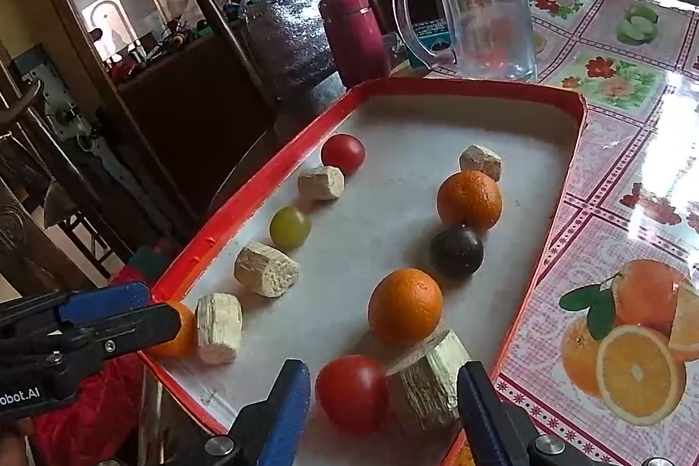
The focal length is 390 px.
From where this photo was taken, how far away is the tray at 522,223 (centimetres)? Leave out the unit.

21.7

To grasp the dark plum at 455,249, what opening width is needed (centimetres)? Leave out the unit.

2.7

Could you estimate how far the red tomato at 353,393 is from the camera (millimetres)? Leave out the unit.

148

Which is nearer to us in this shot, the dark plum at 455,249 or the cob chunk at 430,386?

cob chunk

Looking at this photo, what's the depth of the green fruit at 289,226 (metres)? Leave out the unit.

0.243

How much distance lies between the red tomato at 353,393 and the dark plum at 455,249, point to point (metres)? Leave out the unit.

0.087

